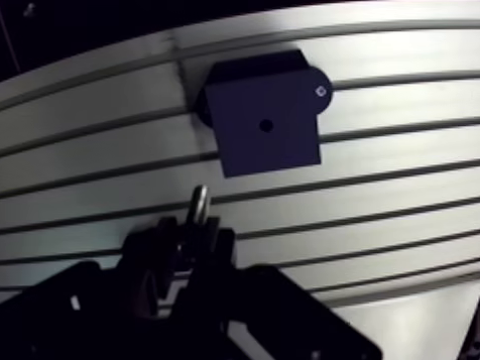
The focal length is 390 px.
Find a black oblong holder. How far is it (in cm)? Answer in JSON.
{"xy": [265, 96], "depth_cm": 26.0}
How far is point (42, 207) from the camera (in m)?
0.39
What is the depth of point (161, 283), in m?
0.15
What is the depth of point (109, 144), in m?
0.35
